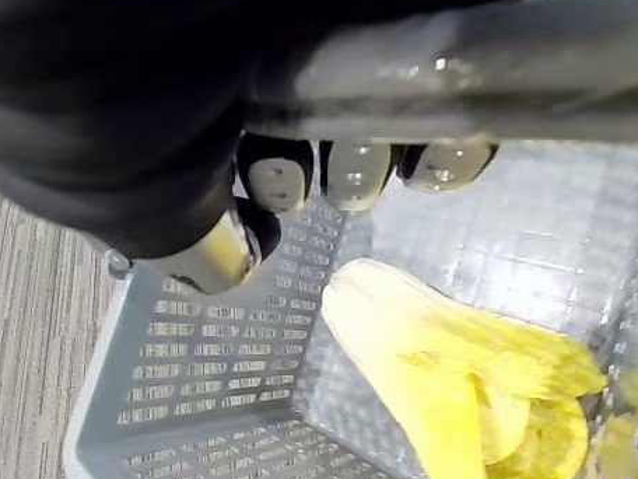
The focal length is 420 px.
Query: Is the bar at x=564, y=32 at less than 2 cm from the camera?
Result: no
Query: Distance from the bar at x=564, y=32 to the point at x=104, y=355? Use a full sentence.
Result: The vector from the point at x=104, y=355 to the bar at x=564, y=32 has a length of 25.0 cm.
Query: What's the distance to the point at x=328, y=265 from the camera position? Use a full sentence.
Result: The estimated depth of the point at x=328, y=265 from the camera is 37.5 cm.
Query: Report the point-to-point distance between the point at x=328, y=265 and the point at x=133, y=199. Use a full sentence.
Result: The 3D distance between the point at x=328, y=265 and the point at x=133, y=199 comes to 31.5 cm.
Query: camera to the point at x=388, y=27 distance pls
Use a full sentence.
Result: The camera sees the point at x=388, y=27 at a depth of 5.6 cm.
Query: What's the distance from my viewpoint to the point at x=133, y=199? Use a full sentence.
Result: The z-distance from the camera to the point at x=133, y=199 is 6.3 cm.
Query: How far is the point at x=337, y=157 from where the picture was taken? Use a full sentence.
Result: From the viewpoint of this photo, the point at x=337, y=157 is 9.3 cm away.
